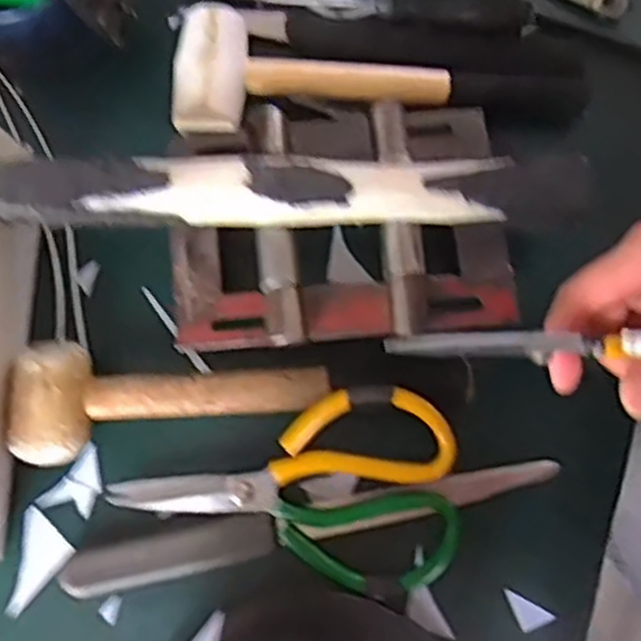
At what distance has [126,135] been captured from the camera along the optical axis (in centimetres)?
47.4

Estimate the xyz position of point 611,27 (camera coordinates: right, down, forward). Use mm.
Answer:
(195, -196, 494)

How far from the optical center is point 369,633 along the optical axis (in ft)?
1.50

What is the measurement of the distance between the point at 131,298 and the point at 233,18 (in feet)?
0.62

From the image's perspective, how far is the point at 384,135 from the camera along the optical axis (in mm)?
445

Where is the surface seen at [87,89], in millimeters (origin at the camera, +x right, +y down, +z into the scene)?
(-156, -154, 490)

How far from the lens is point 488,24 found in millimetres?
489

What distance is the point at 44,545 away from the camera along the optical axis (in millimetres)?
471

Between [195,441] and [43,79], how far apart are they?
0.26 metres

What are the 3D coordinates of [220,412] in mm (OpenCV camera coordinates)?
(-58, 50, 455)

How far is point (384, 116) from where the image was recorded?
445 mm

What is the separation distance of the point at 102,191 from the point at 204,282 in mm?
85

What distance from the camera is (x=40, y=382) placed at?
0.43 meters

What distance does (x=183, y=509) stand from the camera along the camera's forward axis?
460 millimetres

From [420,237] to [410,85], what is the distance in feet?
0.37

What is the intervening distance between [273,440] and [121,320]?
0.12 m

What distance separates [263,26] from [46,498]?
32.4 cm

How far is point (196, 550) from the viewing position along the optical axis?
45.8cm
